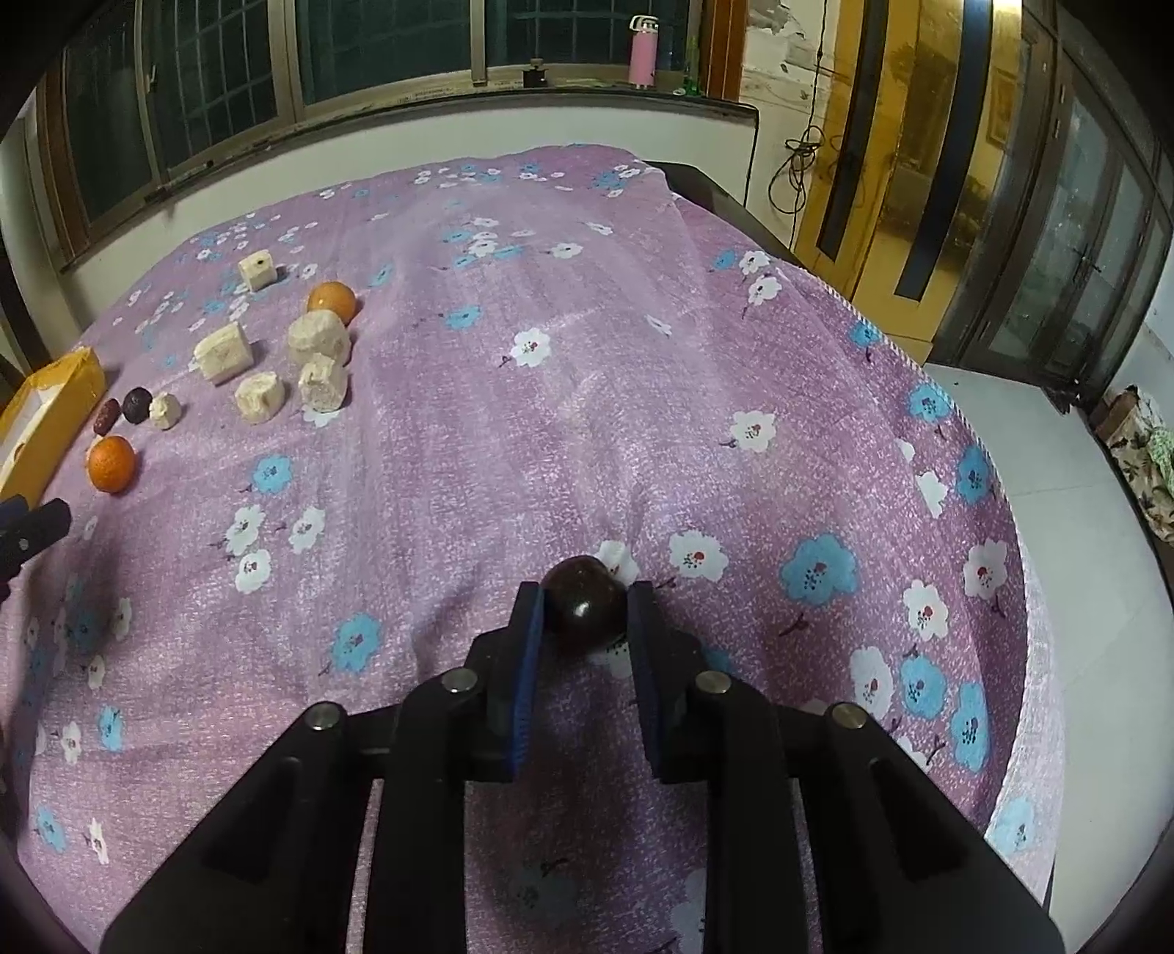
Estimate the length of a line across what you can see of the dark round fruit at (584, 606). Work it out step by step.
Actual size ≈ 2.7 cm
Edge pixels: (581, 555), (588, 653)
Size in pixels = √((588 − 581)² + (653 − 555)²) = 98 px
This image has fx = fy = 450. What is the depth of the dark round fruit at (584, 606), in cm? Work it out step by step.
Distance = focal length × actual size / size in pixels = 450 × 2.7 / 98 = 12.4 cm
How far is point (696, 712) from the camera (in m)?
0.071
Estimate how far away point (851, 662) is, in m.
0.090
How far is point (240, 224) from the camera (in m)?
0.434
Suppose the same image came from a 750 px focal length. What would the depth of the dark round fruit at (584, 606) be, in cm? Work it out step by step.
Distance = focal length × actual size / size in pixels = 750 × 2.7 / 98 = 20.7 cm
